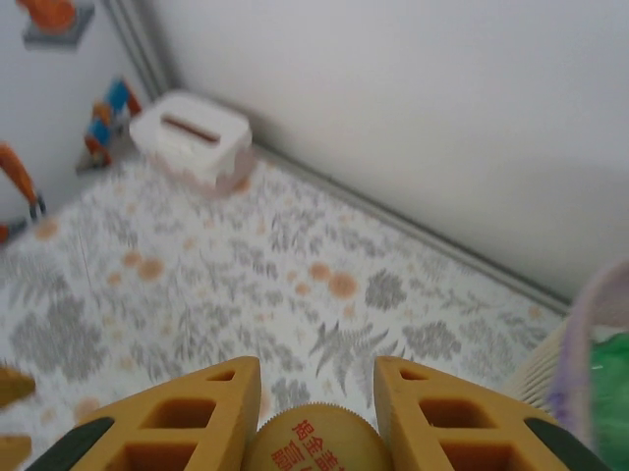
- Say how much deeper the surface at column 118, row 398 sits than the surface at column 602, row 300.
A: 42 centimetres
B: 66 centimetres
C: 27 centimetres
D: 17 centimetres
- C: 27 centimetres
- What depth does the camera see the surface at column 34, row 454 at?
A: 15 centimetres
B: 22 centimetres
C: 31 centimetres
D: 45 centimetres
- D: 45 centimetres
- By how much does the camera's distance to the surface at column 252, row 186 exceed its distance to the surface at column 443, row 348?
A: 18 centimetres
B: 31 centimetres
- A: 18 centimetres
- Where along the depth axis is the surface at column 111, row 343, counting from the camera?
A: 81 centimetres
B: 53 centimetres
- B: 53 centimetres
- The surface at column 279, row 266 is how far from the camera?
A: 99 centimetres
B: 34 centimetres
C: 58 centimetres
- C: 58 centimetres
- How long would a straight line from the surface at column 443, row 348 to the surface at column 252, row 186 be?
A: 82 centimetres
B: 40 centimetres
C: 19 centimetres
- B: 40 centimetres
